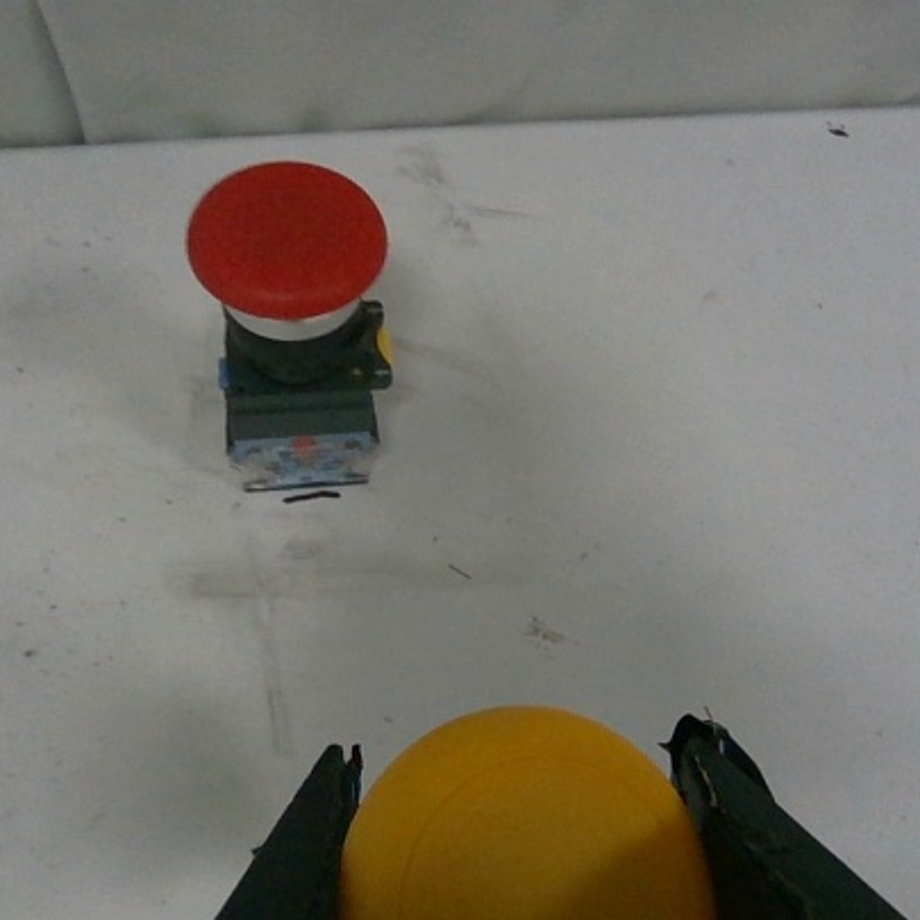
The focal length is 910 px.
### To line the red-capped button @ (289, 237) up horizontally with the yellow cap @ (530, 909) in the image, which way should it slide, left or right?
Right

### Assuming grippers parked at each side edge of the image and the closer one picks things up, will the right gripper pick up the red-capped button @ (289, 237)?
No

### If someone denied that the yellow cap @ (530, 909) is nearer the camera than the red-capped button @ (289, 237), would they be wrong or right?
Wrong

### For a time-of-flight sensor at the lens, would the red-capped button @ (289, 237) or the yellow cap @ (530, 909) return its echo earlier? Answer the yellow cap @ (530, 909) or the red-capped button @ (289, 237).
The yellow cap

